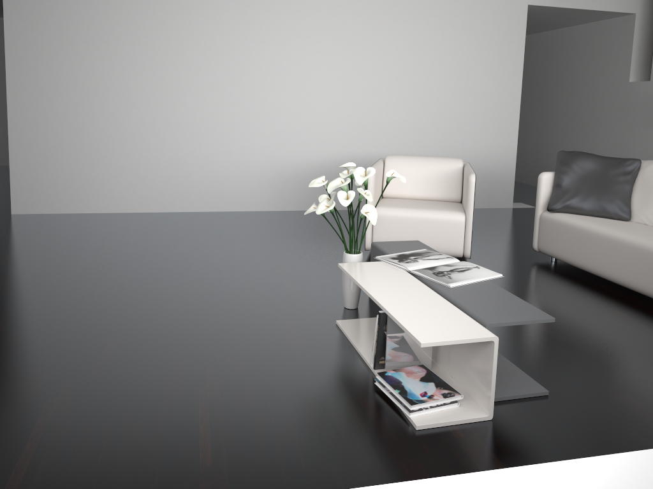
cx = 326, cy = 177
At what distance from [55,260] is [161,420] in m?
2.25

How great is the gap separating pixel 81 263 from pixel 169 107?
2.11 m

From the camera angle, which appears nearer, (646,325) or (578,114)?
(646,325)

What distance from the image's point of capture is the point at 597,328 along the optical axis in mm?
2902

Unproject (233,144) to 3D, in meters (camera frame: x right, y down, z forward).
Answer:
(-0.93, -0.32, 5.61)

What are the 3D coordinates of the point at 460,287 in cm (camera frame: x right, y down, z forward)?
(59, 49, 249)

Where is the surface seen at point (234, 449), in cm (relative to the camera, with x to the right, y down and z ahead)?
(-29, 87, 179)

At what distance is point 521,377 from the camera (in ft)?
7.56

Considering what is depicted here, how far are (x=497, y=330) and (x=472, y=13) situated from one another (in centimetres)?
412

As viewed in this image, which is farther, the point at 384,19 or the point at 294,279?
the point at 384,19

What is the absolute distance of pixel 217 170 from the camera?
18.4 feet

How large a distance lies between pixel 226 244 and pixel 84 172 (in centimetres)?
189

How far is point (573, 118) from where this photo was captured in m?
7.53

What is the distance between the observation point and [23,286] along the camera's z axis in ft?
10.7

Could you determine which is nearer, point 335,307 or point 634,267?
point 335,307

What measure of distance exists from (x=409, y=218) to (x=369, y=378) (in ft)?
5.99

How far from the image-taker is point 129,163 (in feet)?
17.7

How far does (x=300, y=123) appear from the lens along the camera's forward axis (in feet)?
18.8

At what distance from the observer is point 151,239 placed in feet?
14.6

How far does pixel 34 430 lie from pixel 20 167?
3924 mm

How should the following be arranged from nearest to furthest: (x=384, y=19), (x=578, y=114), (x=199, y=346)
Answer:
(x=199, y=346), (x=384, y=19), (x=578, y=114)

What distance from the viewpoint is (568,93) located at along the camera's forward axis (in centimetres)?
763

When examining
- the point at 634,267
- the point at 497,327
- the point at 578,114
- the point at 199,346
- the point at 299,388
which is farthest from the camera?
the point at 578,114
